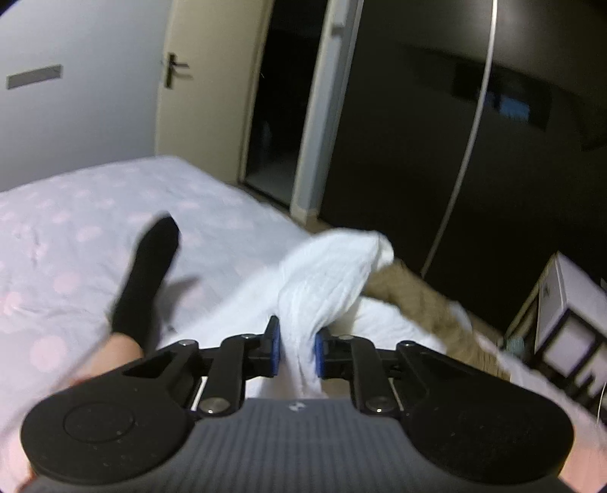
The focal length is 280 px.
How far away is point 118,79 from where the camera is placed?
4.217 ft

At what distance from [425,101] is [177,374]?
1.501 meters

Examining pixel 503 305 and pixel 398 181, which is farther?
pixel 398 181

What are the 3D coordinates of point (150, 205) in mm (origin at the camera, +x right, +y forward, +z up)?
(-429, 731, 146)

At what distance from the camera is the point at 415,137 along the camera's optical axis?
1261 millimetres

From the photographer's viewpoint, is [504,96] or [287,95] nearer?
[504,96]

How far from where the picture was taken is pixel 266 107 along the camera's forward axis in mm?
2484

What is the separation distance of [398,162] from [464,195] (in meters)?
0.393

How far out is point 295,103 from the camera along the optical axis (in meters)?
2.538

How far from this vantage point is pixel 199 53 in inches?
59.50

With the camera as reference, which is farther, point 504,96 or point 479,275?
point 479,275

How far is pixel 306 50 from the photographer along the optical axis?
220.0 centimetres

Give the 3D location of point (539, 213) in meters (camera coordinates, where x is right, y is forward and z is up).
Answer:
(1.063, 0.912, 0.187)

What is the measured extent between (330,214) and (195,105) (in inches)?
48.63

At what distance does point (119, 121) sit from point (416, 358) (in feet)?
6.737

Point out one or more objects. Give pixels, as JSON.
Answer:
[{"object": "brown garment", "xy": [410, 299]}, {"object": "white garment", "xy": [326, 273]}]

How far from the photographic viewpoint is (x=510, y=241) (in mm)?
1050

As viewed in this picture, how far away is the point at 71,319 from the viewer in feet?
1.143
